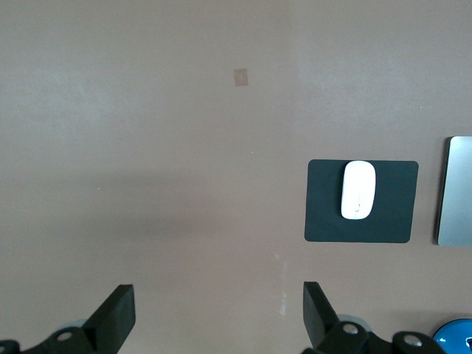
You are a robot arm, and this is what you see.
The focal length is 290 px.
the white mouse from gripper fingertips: 440 mm
